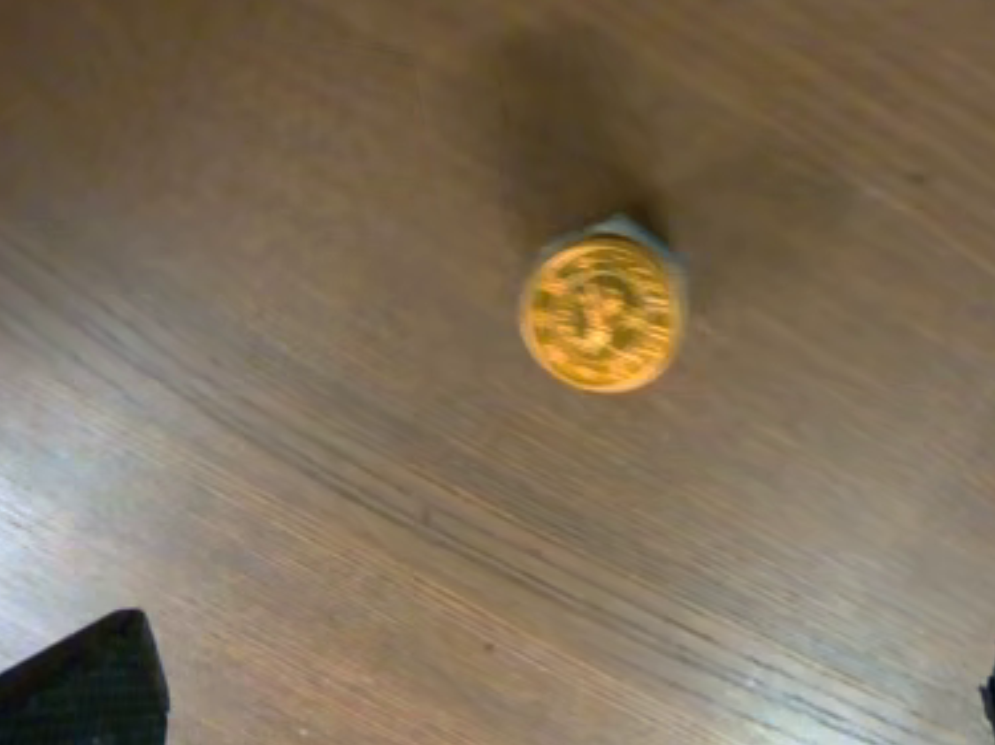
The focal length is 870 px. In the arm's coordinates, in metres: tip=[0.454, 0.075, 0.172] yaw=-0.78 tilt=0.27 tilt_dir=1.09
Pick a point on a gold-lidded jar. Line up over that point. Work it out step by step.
Gold-lidded jar: at (603, 306)
Where the gripper would land: (625, 376)
Offset right in the picture ~ -0.006 m
Offset up in the picture ~ 0.018 m
Picture right, in the arm's axes = (cos(yaw), sin(yaw)) = (cos(-0.78), sin(-0.78)) = (0.711, -0.703)
Picture up, in the arm's axes = (-sin(yaw), cos(yaw)) = (0.703, 0.711)
Move = offset right * picture right + offset up * picture up = -0.006 * (0.711, -0.703) + 0.018 * (0.703, 0.711) = (0.008, 0.017) m
Goal = tip + move = (0.454, 0.075) + (0.008, 0.017) = (0.462, 0.092) m
Length of the move = sqrt(0.008**2 + 0.017**2) = 0.019 m
Lined up already (within 0.02 m)? 0.019 < 0.02, so yes
